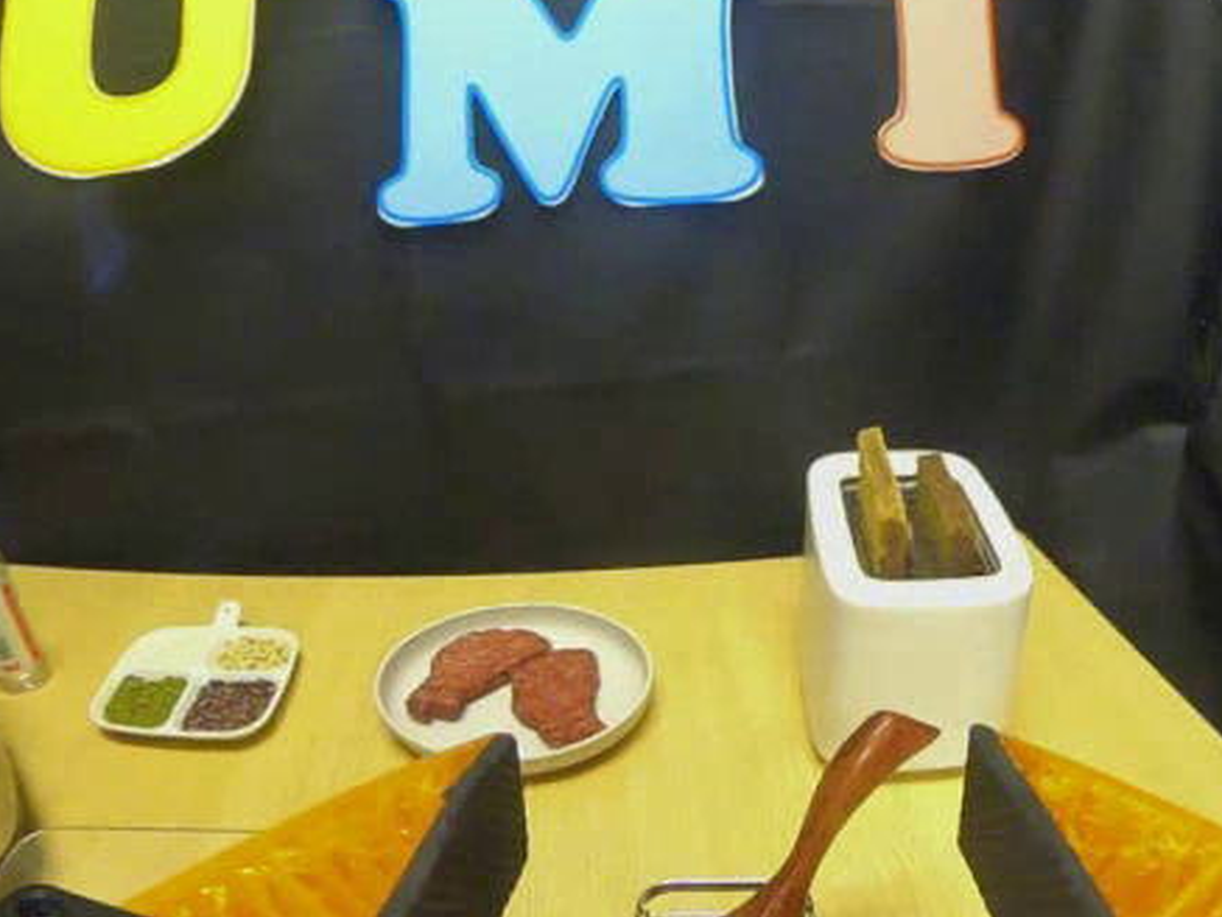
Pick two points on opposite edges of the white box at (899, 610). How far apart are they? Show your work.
Actual size: about 12.5 cm
Edge pixels: (804, 607), (1028, 616)
Apparent size = sqrt((1028 - 804)^2 + (616 - 607)^2) = 224 px
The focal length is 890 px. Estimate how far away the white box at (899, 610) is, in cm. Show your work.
Distance from the camera = focal length * actual size / apparent size = 890 * 12.5 / 224 = 49.7 cm
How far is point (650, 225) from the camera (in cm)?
79.8
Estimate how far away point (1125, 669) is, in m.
0.578
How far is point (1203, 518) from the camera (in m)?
0.895
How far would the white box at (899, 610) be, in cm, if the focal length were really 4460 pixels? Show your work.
Distance from the camera = focal length * actual size / apparent size = 4460 * 12.5 / 224 = 248.9 cm
